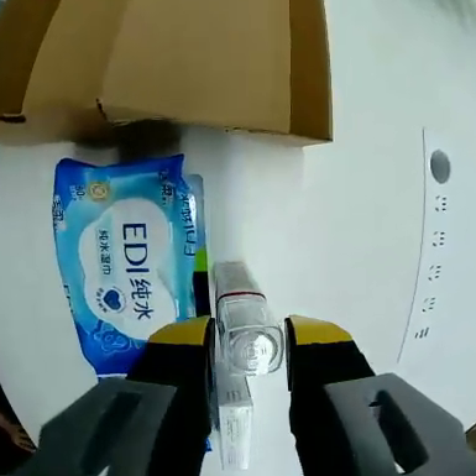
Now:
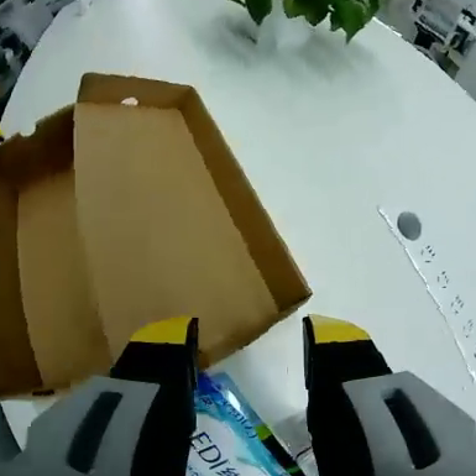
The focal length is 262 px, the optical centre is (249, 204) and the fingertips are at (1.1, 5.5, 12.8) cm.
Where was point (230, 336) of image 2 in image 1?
[227, 123]
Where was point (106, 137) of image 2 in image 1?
out of view
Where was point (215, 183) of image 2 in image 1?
[290, 15]
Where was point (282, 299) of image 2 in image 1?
[298, 127]
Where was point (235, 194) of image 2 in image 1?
[305, 30]
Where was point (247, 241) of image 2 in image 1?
[294, 72]
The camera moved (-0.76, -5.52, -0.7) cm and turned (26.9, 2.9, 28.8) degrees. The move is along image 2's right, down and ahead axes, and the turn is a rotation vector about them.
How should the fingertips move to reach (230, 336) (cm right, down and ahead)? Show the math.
Match in image 1: (227, 123)
Lens distortion: too large to triangulate
Estimated depth ≈ 18.4 cm
Right of the camera ≈ -1.5 cm
Down from the camera ≈ 10.3 cm
From the fingertips = (right, down, depth) − fingertips = (-1.5, 10.3, 18.4) − (1.1, 5.5, 12.8) = (-2.6, 4.8, 5.6) cm
Between the fingers? no
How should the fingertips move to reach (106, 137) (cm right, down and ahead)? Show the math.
Match in image 1: out of view, so can't triangulate
Estimated depth ≈ 24.2 cm
Right of the camera ≈ -15.2 cm
Down from the camera ≈ -7.1 cm
From the fingertips = (right, down, depth) − fingertips = (-15.2, -7.1, 24.2) − (1.1, 5.5, 12.8) = (-16.3, -12.6, 11.4) cm
Between the fingers? no
